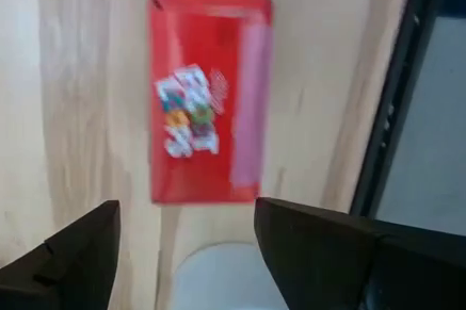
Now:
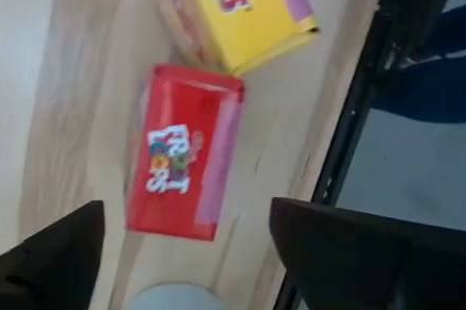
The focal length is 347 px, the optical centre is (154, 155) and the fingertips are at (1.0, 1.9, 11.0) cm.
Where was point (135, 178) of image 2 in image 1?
[153, 141]
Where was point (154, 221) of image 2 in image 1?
[183, 190]
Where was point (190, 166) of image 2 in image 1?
[216, 119]
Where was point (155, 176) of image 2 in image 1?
[175, 137]
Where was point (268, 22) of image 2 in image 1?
out of view
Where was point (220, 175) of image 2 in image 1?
[255, 122]
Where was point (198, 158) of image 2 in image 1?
[225, 107]
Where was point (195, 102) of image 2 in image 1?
[209, 35]
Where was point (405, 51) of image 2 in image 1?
out of view
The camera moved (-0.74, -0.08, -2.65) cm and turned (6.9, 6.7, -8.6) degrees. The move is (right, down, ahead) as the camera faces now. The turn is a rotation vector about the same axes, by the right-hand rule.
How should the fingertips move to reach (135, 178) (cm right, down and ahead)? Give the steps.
Same point in image 1: (153, 141)
Lens distortion: small
Corrected for the turn = (153, 141) rotated by (-6.9, -6.7, 8.6) degrees = (111, 180)
Parallax in x = 111 − 135 = -24 px
Pixels from centre = 111 − 154 = -43 px
Depth = (focal length × move right − pixels from centre × move ahead) ÷ parallax = (347 × (-0.74) − (-43) × (-2.65)) ÷ (-24) = (-256.78 − 113.95) ÷ (-24) = -370.73 ÷ (-24) = 15.4 cm
Right of the camera = (x − centre x) × depth ÷ focal length = (135 − 154) × 15.4 ÷ 347 = -0.8 cm
Down from the camera = (y − centre y) × depth ÷ focal length = (178 − 155) × 15.4 ÷ 347 = 1.0 cm
Offset = (right, down, depth) − fingertips = (-0.8, 1.0, 15.4) − (1.0, 1.9, 11.0) = (-1.8, -0.9, 4.4) cm
Between the fingers? no
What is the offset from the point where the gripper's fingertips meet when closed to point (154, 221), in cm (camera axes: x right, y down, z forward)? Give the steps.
Same point in image 1: (183, 190)
Lens distortion: small
Corrected for the turn = (183, 190) rotated by (-6.9, -6.7, 8.6) degrees = (134, 234)
Parallax in x = 134 − 154 = -20 px
Pixels from centre = 134 − 154 = -20 px
Depth = (focal length × move right − pixels from centre × move ahead) ÷ parallax = (347 × (-0.74) − (-20) × (-2.65)) ÷ (-20) = (-256.78 − 53) ÷ (-20) = -309.78 ÷ (-20) = 15.5 cm
Right of the camera = (x − centre x) × depth ÷ focal length = (154 − 154) × 15.5 ÷ 347 = 0.0 cm
Down from the camera = (y − centre y) × depth ÷ focal length = (221 − 155) × 15.5 ÷ 347 = 2.9 cm
Offset = (right, down, depth) − fingertips = (0.0, 2.9, 15.5) − (1.0, 1.9, 11.0) = (-1.0, 1.0, 4.5) cm
Between the fingers? no
